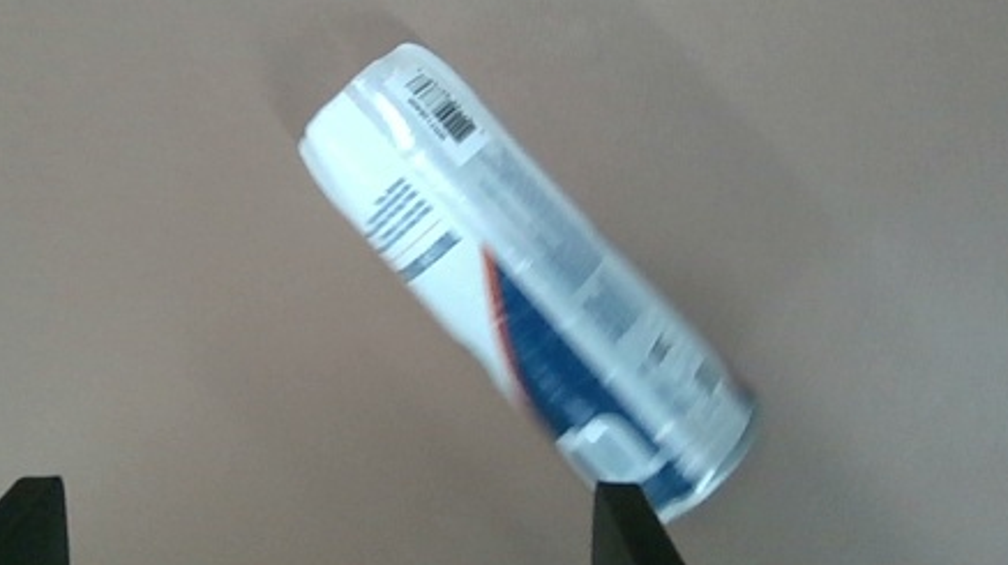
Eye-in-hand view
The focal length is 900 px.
What width must the gripper clear to close on the can seen at [580, 344]? 7.1 cm
Sanity check: how long is the can seen at [580, 344] really? 21.1 cm
What's the distance to the can seen at [580, 344] from the camera position? 34.3 cm
